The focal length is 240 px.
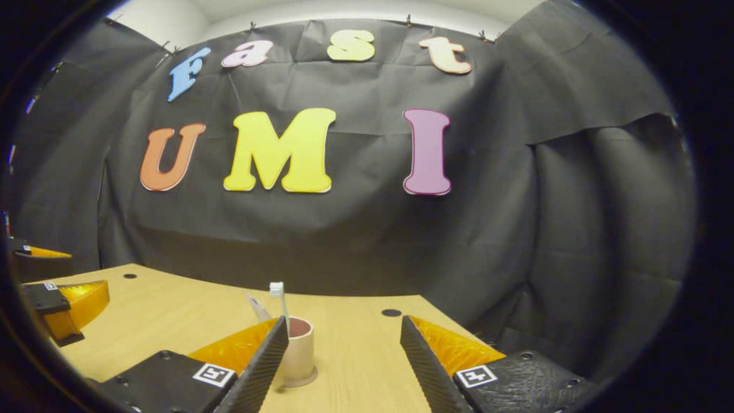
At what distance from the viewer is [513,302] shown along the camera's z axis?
66.8 cm

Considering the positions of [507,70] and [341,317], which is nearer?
[341,317]

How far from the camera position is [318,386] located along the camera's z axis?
0.244 m

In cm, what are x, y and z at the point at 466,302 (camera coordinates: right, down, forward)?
(35.7, 37.5, 69.6)

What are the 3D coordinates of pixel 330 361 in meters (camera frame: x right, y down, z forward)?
(-0.060, 0.316, 0.326)

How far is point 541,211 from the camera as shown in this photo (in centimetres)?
62.8

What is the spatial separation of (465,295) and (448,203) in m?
0.366

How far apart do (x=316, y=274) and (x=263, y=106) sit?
0.684 meters

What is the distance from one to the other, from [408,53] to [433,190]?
0.667 meters

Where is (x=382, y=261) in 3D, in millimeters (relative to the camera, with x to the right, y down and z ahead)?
(49, 195, 704)

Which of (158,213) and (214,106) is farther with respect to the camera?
(214,106)

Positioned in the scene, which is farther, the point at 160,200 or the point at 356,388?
the point at 160,200

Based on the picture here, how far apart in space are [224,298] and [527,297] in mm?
1013

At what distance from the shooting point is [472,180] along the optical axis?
2.281 ft

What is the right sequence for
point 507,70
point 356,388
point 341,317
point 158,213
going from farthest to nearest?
point 507,70 > point 158,213 > point 341,317 > point 356,388

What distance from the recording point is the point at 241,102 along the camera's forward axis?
688 mm

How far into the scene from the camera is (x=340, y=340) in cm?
41.1

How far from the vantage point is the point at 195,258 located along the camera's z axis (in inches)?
24.26

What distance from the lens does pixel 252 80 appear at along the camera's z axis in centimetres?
69.9

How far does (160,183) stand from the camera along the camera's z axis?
0.613 meters

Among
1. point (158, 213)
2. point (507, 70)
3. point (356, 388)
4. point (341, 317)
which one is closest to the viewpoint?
point (356, 388)

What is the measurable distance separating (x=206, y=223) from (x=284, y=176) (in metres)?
0.322

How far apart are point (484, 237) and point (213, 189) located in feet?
3.027
